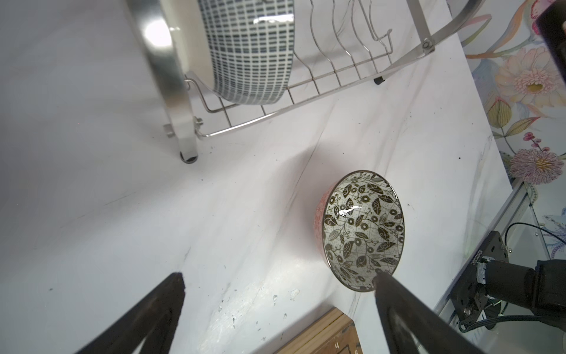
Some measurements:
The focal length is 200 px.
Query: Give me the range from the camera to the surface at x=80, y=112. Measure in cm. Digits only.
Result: 17.0
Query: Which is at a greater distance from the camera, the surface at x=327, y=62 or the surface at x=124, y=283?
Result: surface at x=327, y=62
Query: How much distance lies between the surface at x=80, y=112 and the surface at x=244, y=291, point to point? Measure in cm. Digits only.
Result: 21.7
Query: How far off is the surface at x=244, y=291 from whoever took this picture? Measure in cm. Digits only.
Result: 20.9
